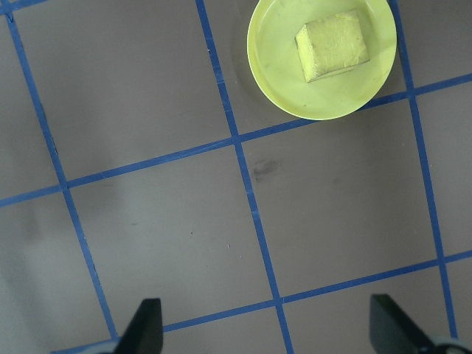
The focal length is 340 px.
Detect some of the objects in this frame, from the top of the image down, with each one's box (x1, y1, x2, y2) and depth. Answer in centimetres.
- yellow plate: [247, 0, 397, 120]; 43.7 cm
- yellow sponge block: [296, 9, 369, 83]; 37.7 cm

